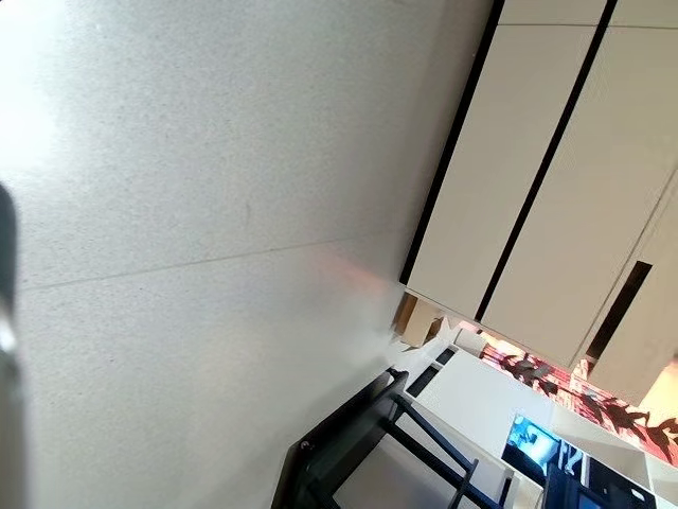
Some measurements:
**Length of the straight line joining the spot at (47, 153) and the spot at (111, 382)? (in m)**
0.330

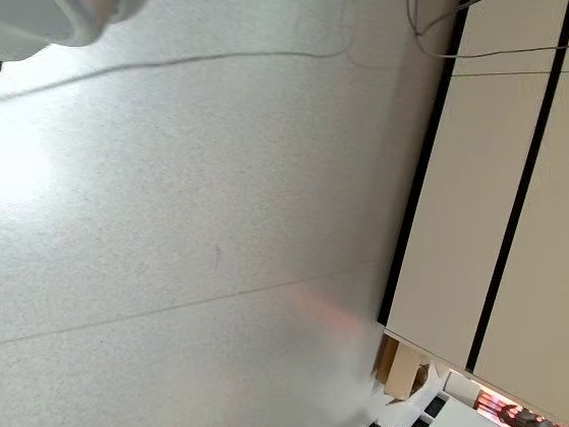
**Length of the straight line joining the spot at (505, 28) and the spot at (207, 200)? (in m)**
1.001

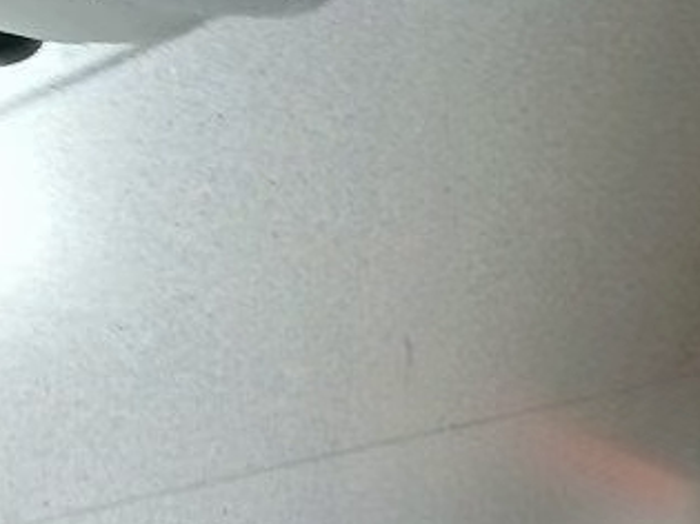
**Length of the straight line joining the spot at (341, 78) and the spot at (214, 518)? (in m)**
0.355

